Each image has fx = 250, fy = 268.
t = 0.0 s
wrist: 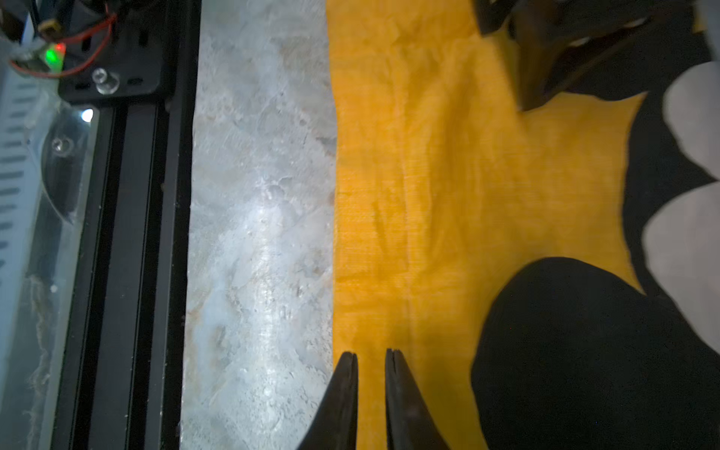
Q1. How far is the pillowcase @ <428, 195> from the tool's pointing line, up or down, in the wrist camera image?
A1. Up 3.5cm.

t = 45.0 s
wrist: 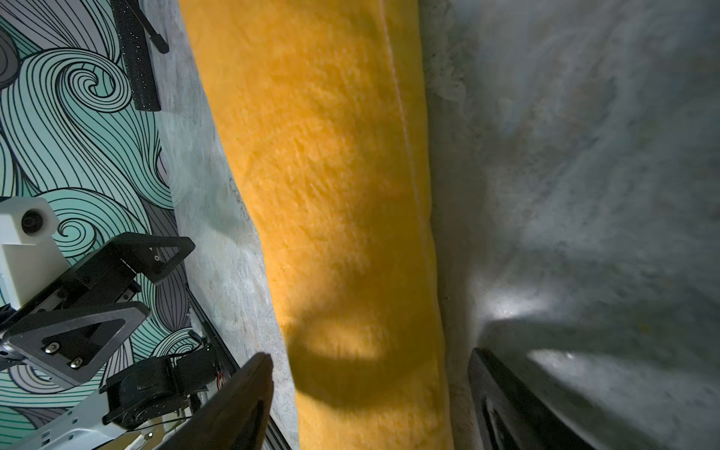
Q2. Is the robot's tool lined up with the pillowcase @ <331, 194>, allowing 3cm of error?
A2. No.

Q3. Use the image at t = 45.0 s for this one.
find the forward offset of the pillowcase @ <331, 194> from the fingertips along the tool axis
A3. 0.9cm.

